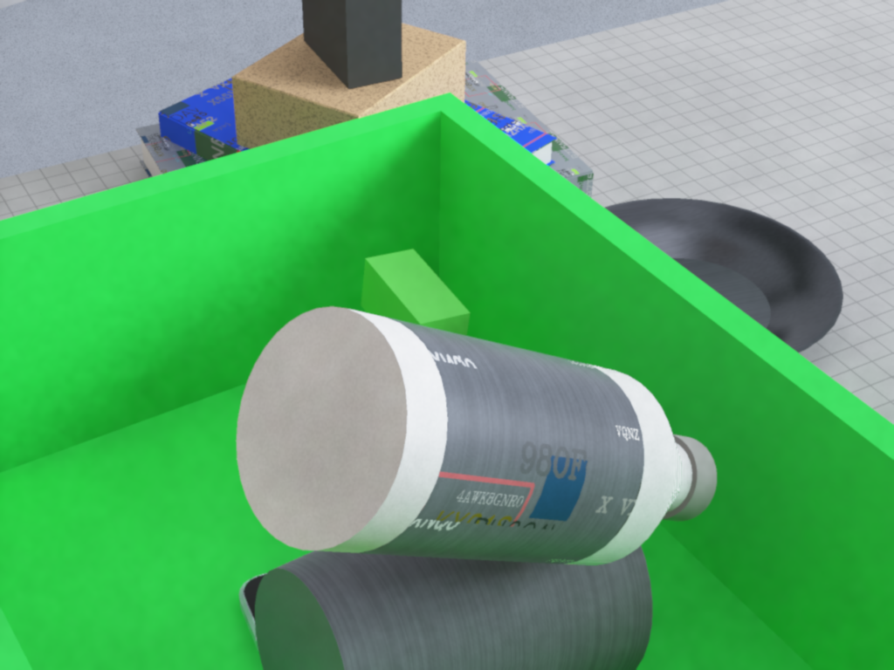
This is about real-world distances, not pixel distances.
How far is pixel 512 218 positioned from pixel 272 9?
2698 millimetres

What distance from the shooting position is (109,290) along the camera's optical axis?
619 millimetres

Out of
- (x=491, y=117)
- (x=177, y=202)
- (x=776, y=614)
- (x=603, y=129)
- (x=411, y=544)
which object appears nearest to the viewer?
(x=411, y=544)

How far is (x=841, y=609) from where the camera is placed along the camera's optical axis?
52.8 centimetres

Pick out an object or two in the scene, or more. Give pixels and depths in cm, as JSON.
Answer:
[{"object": "bottle", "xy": [456, 447], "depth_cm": 36.8}]

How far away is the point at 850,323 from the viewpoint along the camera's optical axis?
29.18 inches

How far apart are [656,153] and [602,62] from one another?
12.4 centimetres

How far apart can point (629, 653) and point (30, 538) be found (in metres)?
0.264

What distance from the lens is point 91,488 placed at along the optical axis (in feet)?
2.071

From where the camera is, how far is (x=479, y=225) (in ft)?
2.200

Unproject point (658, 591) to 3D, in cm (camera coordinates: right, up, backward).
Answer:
(8.7, -10.5, -58.7)

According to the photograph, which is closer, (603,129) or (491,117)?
(491,117)

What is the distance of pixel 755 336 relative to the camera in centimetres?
53.2

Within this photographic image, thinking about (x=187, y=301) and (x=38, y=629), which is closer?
(x=38, y=629)

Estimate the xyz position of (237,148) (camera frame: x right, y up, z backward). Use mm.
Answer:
(-116, 103, -797)

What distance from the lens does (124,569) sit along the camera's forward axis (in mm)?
593

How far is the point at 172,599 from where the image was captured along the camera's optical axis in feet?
1.902

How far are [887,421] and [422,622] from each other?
0.574ft
